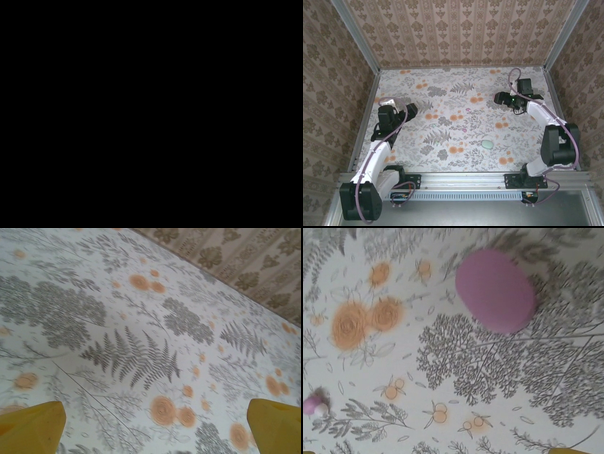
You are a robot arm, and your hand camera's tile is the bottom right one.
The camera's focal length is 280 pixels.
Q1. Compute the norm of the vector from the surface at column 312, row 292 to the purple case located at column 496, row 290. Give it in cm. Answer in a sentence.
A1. The distance is about 20.0 cm.

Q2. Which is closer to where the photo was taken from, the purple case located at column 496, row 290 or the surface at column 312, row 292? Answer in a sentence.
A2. The purple case located at column 496, row 290 sits closer.

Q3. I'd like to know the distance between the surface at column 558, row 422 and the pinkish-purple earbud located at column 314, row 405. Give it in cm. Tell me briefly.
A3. Roughly 20.4 cm in a straight line.

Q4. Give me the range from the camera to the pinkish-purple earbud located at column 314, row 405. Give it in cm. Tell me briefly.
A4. About 24.7 cm.

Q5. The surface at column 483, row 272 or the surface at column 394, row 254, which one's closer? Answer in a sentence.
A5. It looks like the surface at column 483, row 272 is nearer.

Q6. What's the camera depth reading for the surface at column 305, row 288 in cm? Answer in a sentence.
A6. It's roughly 28.9 cm from the lens.

